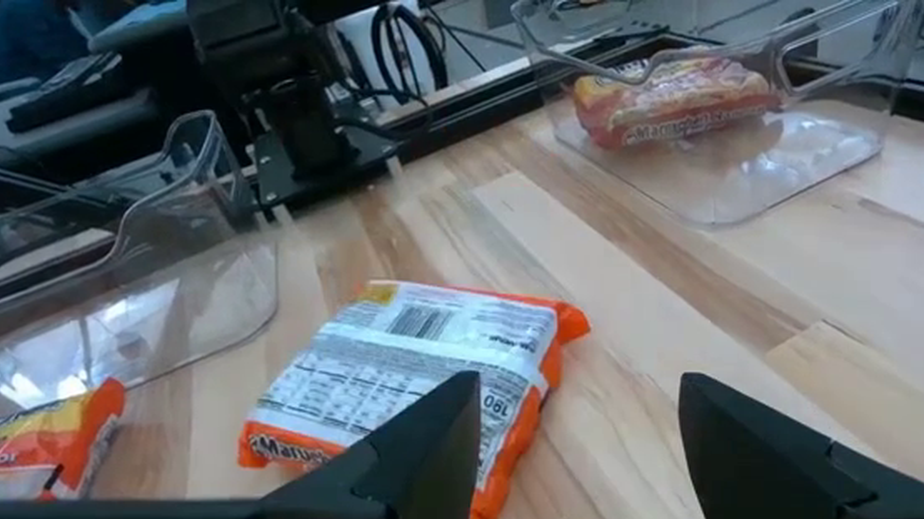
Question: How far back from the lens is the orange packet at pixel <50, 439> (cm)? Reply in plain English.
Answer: From where the picture was taken, the orange packet at pixel <50, 439> is about 28.1 centimeters away.

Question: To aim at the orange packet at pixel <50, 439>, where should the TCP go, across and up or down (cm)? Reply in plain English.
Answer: Before approaching the orange packet at pixel <50, 439>, the arm must first move 26.1 centimeters left and 11.1 centimeters down.

